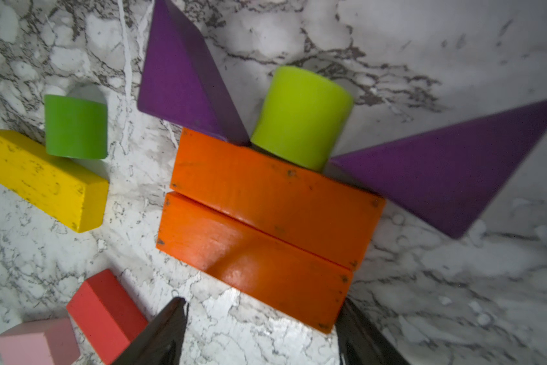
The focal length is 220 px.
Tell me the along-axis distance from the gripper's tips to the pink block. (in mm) 22
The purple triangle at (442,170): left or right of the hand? right
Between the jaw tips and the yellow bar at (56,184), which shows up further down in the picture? the jaw tips
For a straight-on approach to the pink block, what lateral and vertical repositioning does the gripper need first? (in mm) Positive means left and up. [150, -67]
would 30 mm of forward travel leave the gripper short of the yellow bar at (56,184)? yep
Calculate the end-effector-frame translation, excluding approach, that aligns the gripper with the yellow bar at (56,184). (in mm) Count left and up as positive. [119, 35]
